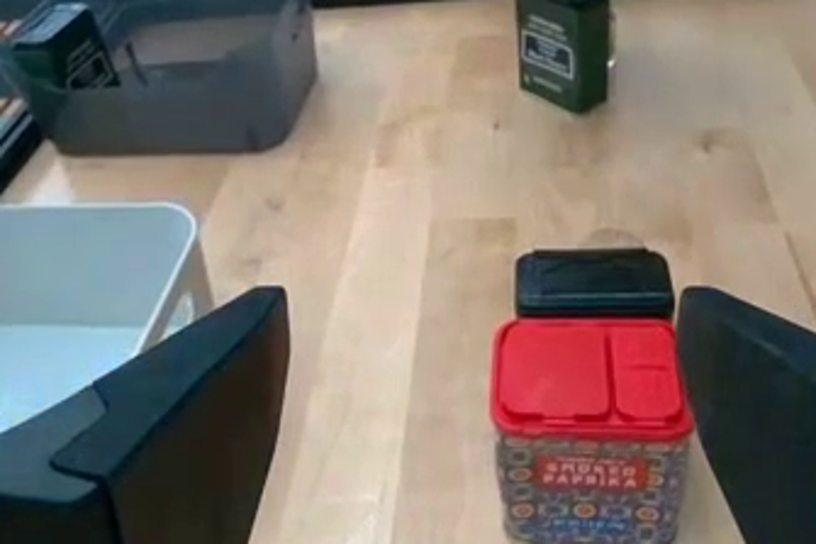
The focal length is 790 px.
- farther target (the dark tin, the red-lidded jar): The dark tin
- Euclidean distance the red-lidded jar at pixel (590,433) to the dark tin at pixel (590,279): 6.3 centimetres
- the dark tin actual length: 5.6 centimetres
